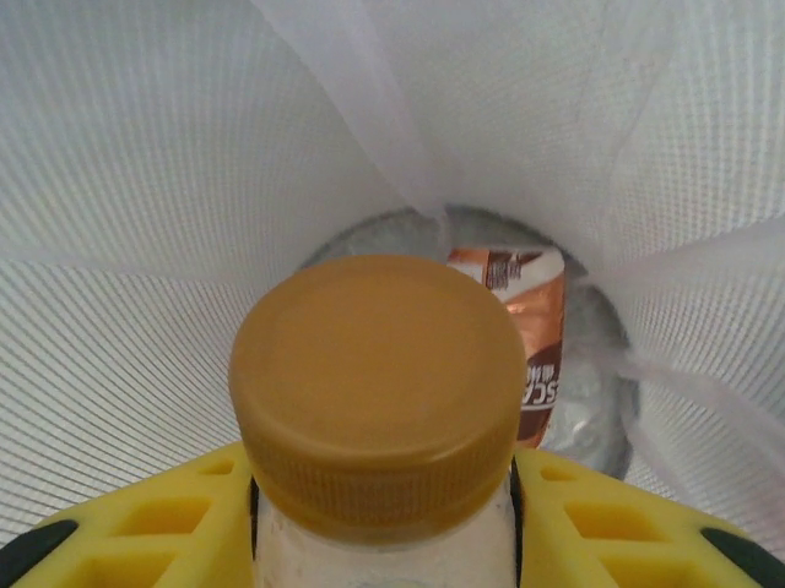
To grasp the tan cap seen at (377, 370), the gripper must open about four centimetres.
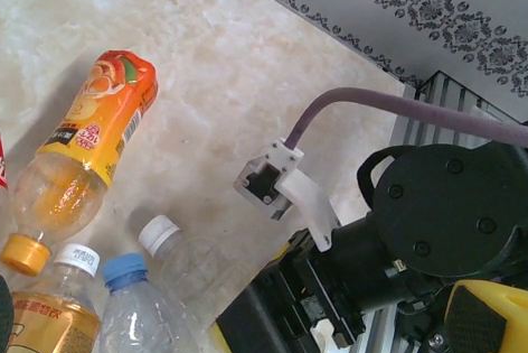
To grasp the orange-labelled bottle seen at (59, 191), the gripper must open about six centimetres.
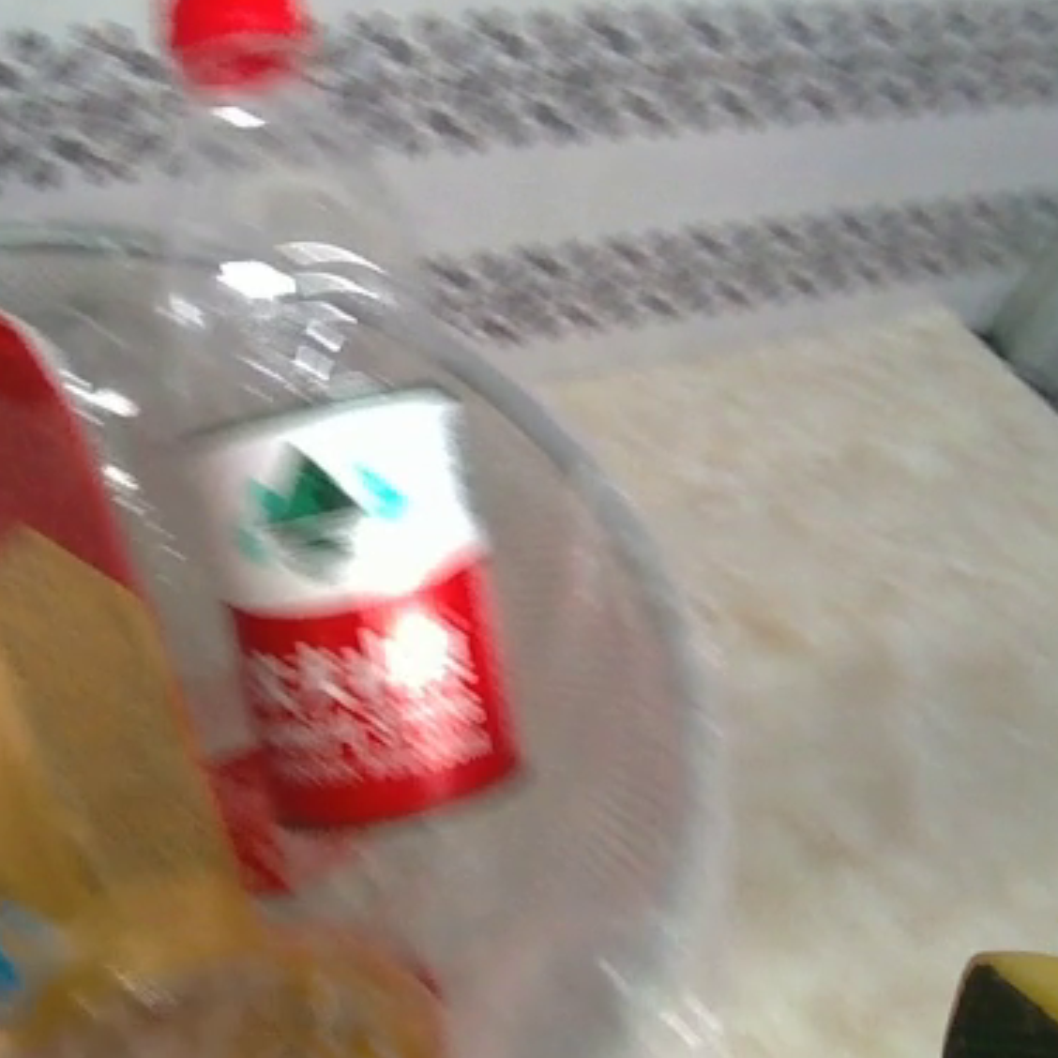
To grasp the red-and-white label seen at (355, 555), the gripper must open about six centimetres.
